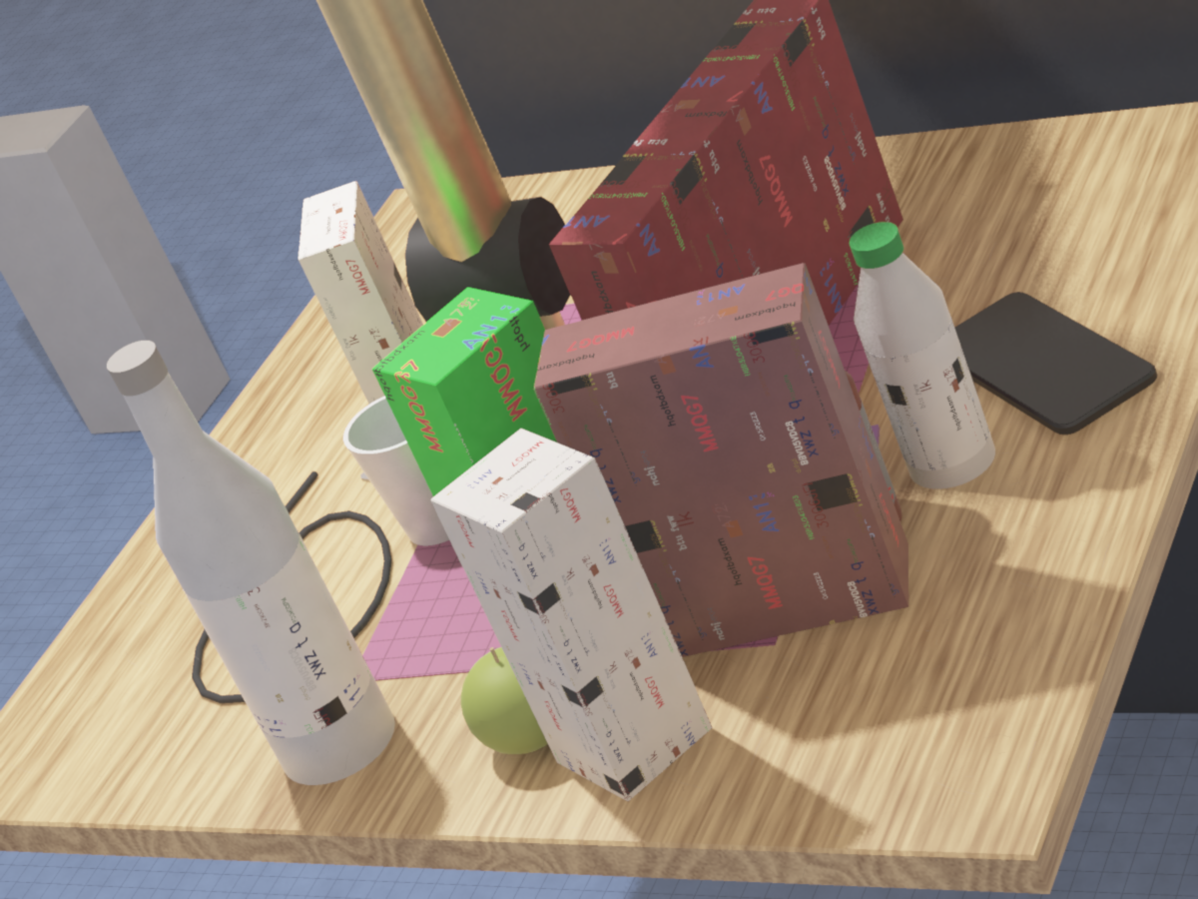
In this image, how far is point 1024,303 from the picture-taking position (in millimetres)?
1819

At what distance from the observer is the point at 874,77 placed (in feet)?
7.139

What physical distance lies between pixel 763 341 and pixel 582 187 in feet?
2.326

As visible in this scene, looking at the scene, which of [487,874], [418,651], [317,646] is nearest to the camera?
[317,646]

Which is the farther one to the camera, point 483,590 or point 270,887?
point 270,887

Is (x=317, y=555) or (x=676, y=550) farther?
(x=317, y=555)

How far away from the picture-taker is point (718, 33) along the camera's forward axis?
2206 millimetres

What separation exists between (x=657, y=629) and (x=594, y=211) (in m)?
0.321

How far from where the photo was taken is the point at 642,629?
153.6cm

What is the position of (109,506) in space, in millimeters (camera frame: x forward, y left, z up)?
(3498, 626, -73)

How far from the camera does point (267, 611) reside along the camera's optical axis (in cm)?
160.6

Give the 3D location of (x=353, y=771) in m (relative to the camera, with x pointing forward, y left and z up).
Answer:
(1.674, 0.150, -0.197)

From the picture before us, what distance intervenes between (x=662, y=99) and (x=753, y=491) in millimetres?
765

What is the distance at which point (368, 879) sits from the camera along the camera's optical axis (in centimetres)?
271.0

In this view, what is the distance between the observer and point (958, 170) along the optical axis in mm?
2008

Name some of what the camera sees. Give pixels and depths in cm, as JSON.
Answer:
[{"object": "bottle", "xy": [255, 586], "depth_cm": 159.6}]

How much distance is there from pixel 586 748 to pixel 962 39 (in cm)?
79.9

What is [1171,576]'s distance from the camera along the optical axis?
239.2 centimetres
